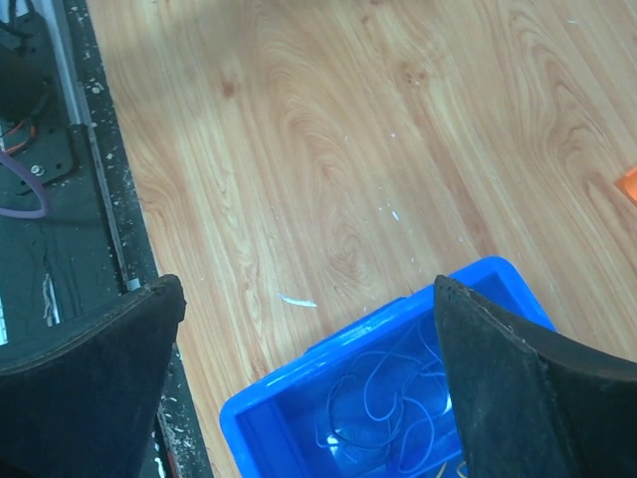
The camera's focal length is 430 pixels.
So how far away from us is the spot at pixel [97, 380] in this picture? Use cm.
Approximately 9.2 cm

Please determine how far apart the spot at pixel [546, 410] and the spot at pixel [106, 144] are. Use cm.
Approximately 44.8 cm

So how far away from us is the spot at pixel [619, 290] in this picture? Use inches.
Approximately 12.1 in

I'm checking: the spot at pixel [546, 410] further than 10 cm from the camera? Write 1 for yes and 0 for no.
0

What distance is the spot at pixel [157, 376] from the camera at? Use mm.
Approximately 125 mm

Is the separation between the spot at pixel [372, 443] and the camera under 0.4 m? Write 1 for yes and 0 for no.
1

